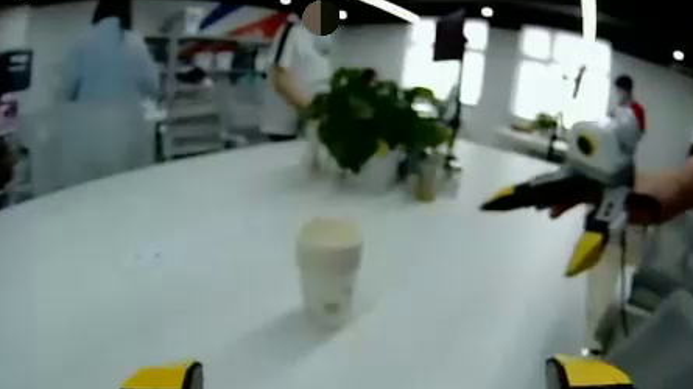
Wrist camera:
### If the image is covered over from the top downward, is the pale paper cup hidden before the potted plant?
no

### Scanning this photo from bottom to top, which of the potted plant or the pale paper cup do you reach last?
the potted plant

